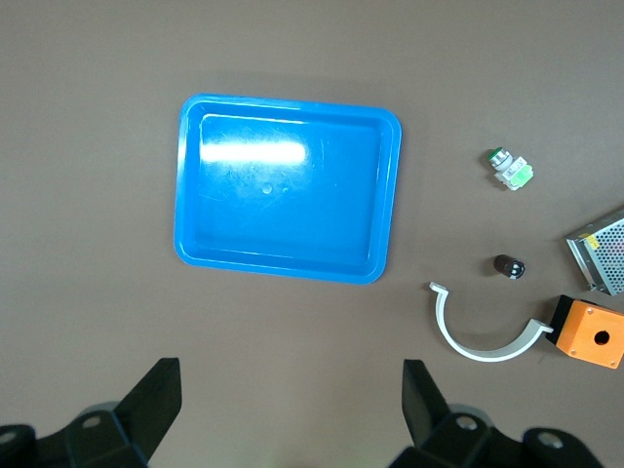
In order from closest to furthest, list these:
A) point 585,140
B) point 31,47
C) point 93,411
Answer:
point 93,411
point 585,140
point 31,47

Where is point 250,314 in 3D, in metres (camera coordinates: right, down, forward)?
(-0.109, 0.127, 0.632)

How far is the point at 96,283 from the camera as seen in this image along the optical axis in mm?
644

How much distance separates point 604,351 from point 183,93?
2.418 feet

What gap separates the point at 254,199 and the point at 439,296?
326mm

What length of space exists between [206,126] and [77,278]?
13.59 inches

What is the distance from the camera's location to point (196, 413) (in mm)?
664

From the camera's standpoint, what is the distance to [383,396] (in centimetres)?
63.5

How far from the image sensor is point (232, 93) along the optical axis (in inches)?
23.05

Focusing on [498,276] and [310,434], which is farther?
[310,434]

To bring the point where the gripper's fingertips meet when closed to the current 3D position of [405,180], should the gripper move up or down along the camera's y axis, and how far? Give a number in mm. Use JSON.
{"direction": "up", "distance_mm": 151}

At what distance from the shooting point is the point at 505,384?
0.618 meters

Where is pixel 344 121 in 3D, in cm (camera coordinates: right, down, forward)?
(4.4, -17.6, 56.8)

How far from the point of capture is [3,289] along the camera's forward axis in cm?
65.7

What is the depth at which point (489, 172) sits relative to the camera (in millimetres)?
575

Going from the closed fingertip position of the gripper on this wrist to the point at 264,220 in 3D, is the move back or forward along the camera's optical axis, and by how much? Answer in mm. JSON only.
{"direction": "forward", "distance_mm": 444}

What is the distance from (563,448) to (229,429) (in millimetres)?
673

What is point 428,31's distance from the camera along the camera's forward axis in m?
0.553

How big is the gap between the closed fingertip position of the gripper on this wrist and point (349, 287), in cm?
45.5

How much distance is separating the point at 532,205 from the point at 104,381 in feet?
2.553

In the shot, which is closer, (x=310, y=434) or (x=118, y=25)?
(x=118, y=25)

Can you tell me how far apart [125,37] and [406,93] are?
1.457 ft

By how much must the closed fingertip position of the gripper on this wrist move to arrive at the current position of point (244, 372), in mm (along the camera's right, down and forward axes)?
(-111, 169, 482)

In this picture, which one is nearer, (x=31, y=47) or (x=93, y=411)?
(x=93, y=411)

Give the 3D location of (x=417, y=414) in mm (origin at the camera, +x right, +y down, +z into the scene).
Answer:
(35, 60, 127)

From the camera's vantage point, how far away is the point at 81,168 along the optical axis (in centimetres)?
61.8

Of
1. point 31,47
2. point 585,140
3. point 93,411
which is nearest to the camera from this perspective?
point 93,411
